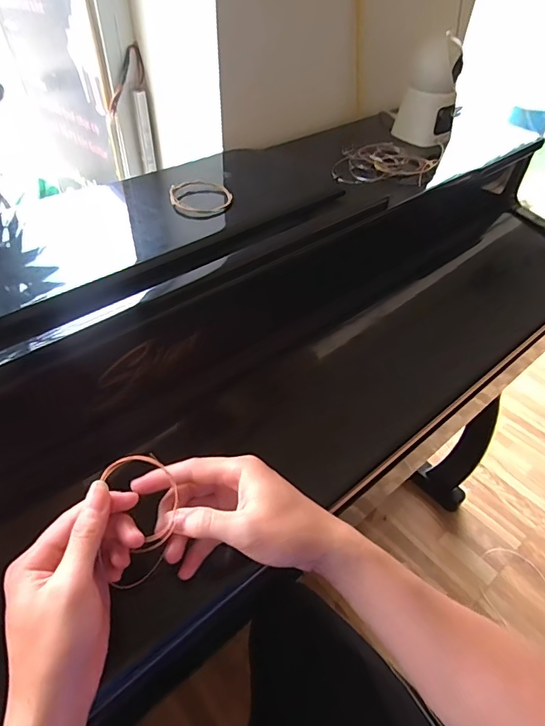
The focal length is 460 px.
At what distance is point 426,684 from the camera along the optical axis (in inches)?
13.37

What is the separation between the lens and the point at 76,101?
4.940ft

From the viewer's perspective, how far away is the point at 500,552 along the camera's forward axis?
1150mm

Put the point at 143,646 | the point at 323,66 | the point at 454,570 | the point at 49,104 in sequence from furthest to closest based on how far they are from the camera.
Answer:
the point at 49,104 → the point at 454,570 → the point at 323,66 → the point at 143,646

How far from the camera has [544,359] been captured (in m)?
1.609

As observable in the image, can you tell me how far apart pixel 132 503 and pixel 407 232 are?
2.884 feet

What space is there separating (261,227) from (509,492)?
1.146m

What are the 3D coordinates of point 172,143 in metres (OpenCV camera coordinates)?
(-0.162, -0.357, 0.740)

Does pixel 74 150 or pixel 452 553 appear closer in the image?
pixel 452 553

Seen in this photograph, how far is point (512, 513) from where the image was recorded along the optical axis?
1.217 m

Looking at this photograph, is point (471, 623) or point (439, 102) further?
point (439, 102)

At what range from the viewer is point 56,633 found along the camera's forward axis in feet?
0.874

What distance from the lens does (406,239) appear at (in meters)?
1.024

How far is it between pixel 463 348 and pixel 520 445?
54.8 cm

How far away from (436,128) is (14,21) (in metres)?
1.369

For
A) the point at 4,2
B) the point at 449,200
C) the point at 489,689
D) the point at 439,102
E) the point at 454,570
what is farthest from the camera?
the point at 4,2

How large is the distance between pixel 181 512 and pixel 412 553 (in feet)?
3.462

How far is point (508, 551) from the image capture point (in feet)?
3.774

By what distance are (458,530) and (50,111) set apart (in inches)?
71.74

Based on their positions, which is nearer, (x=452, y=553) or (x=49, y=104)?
(x=452, y=553)

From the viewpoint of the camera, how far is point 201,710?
0.910m

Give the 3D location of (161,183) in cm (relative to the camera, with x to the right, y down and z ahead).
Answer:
(-19.3, -31.2, 79.0)

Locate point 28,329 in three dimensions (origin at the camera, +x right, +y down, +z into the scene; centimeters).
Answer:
(-21.1, -2.9, 39.3)
